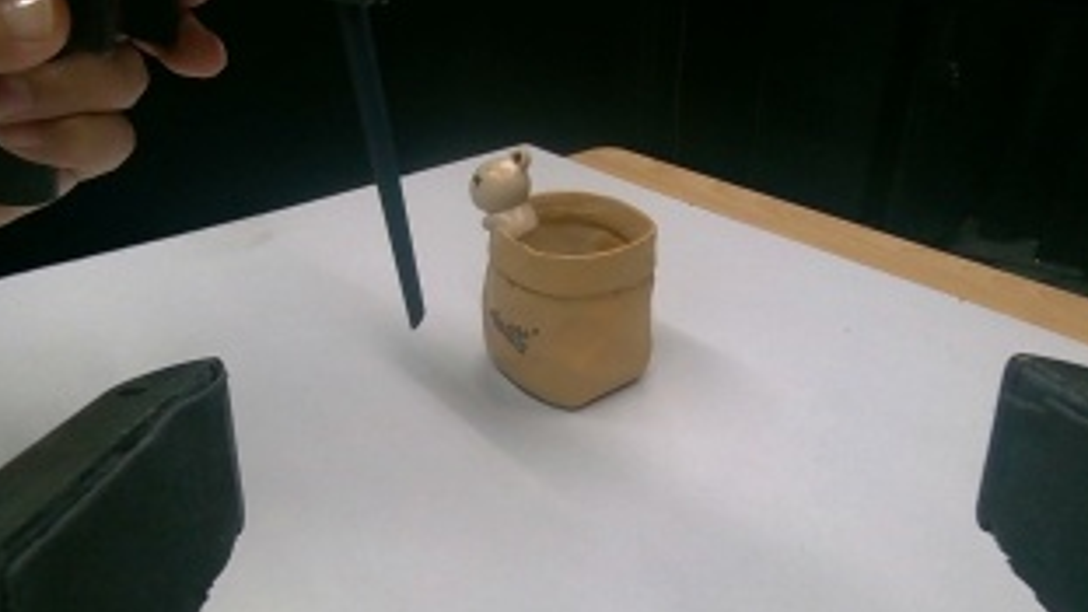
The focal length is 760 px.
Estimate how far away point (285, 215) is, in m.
0.559
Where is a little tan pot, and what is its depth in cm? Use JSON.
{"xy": [571, 295], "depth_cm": 31.8}
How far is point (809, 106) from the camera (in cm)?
153.4
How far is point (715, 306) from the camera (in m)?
0.429
